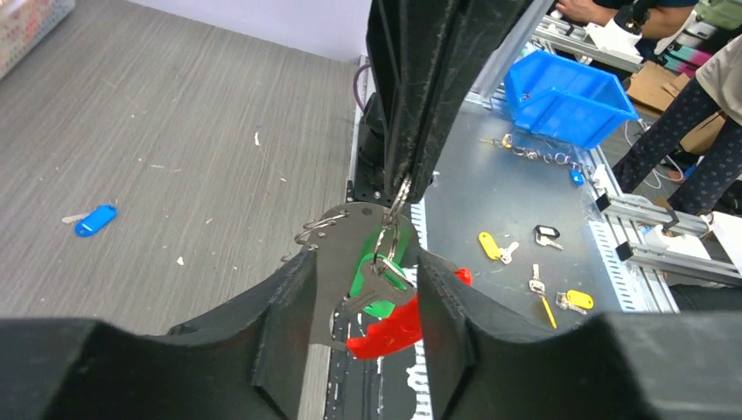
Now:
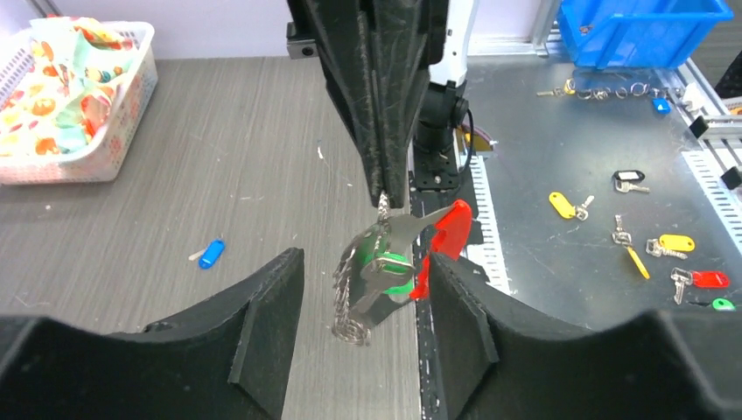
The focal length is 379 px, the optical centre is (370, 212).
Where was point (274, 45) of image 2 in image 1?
[226, 18]
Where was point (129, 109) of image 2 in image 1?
[24, 24]
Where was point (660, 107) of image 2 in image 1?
[576, 178]
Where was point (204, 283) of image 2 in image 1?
[77, 253]
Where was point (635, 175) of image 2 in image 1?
[552, 232]
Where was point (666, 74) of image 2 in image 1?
[581, 153]
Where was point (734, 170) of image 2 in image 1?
[626, 244]
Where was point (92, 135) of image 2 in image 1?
out of view
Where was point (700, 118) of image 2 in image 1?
[605, 195]
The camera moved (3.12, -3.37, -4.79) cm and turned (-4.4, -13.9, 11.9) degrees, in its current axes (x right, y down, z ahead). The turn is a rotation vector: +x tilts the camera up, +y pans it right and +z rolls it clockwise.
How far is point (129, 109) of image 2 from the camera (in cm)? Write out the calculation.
Match in image 1: (24, 24)
Lens distortion: small
Corrected for the turn = (24, 24) rotated by (4.4, 13.9, -11.9) degrees = (129, 80)
Disparity in y = 80 - 109 = -29 px
Pixels from centre = 80 - 212 = -132 px
Depth = (focal length · move down - pixels from centre · move ahead) / disparity = (379 · (-3.37) - (-132) · (-4.79)) / (-29) = (-1277.23 - 632.28) / (-29) = -1909.51 / (-29) = 65.8 cm
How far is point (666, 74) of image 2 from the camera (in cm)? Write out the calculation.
Match in image 1: (581, 153)
Lens distortion: small
Corrected for the turn = (581, 153) rotated by (4.4, 13.9, -11.9) degrees = (704, 46)
Disparity in x = 704 - 666 = 38 px
Pixels from centre = 704 - 370 = 334 px
Depth = (focal length · move right - pixels from centre · move ahead) / disparity = (379 · 3.12 - 334 · (-4.79)) / 38 = (1182.48 - (-1599.86)) / 38 = 2782.34 / 38 = 73.2 cm
